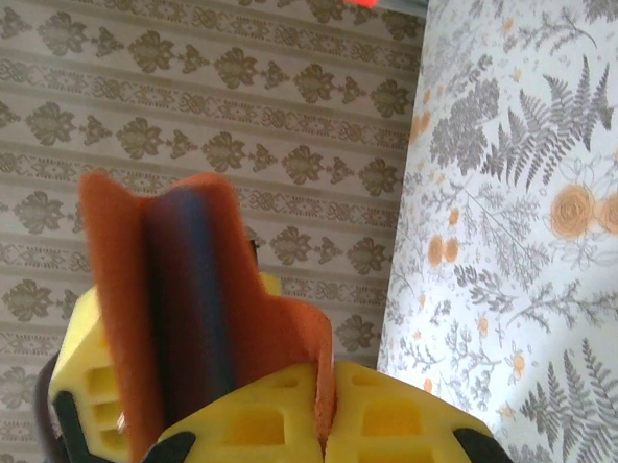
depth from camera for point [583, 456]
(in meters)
Roughly 0.26 m from the viewpoint.

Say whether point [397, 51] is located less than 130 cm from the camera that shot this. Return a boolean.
True

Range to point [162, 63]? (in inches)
Around 26 in.

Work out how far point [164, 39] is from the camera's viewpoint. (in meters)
Depth: 0.66 m.

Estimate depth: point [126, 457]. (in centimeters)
13 cm or so.

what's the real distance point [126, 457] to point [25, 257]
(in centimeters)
Around 65 cm, point to point.

